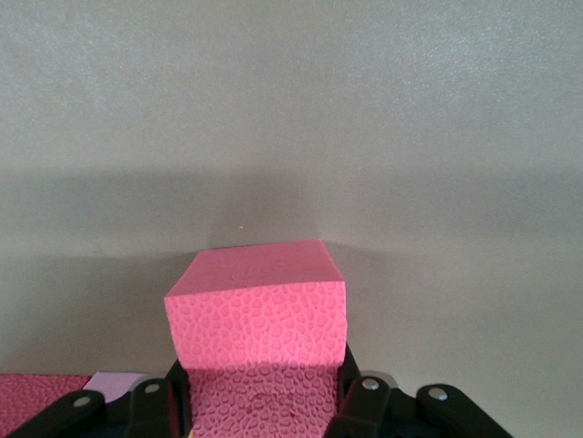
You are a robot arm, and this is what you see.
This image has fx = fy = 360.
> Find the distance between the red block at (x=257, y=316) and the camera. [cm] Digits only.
12.3
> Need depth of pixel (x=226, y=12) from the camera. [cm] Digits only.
15.5
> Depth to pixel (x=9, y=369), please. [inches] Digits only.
7.9
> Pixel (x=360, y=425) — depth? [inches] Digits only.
3.4
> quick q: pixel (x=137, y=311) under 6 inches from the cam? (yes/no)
no
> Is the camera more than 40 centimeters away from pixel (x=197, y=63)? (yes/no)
no
